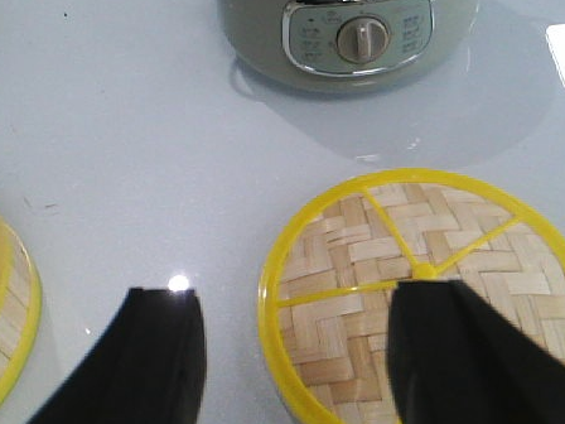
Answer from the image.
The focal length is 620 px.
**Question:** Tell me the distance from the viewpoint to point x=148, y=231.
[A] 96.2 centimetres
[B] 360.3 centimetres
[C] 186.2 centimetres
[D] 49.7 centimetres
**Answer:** D

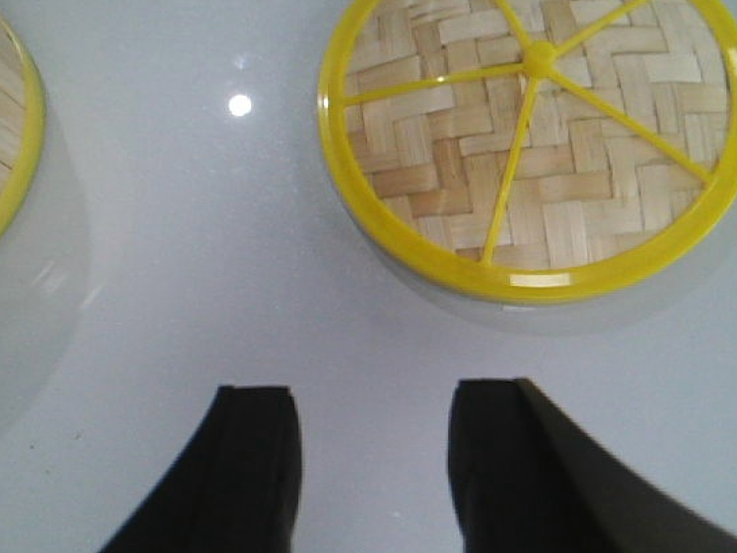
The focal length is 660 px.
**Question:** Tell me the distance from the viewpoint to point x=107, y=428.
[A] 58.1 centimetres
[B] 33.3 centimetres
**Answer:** B

